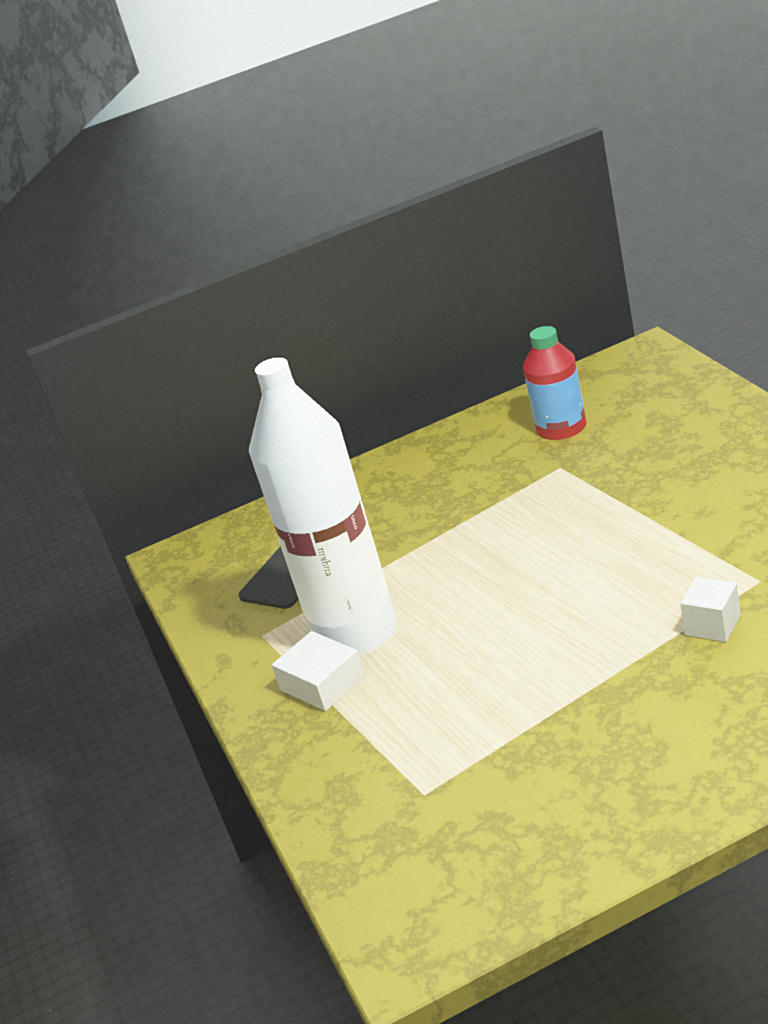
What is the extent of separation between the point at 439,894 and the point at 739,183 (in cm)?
286.6

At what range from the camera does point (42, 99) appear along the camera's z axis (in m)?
5.21

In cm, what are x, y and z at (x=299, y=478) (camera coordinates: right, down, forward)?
(-7.7, -3.1, 131.3)

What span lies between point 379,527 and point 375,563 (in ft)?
0.69

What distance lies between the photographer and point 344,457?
133.9 cm

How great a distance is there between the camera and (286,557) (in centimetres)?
138.9

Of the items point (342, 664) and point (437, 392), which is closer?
point (342, 664)

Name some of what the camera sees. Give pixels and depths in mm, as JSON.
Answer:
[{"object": "bottle", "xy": [553, 387], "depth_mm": 1635}, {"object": "cube", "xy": [710, 609], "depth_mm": 1302}]

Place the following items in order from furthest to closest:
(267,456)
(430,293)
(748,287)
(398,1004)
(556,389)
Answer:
1. (748,287)
2. (430,293)
3. (556,389)
4. (267,456)
5. (398,1004)

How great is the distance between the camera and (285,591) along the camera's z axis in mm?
1537

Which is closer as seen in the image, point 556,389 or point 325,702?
point 325,702

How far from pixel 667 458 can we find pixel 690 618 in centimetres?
31.2

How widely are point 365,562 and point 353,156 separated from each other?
3.32m

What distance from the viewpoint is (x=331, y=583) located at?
1379 mm

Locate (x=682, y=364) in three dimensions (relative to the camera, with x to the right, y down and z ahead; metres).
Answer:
(0.365, -0.180, 1.750)

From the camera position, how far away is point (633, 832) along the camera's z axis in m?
1.16

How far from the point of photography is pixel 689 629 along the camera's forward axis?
1330 mm

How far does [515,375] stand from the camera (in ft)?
6.23
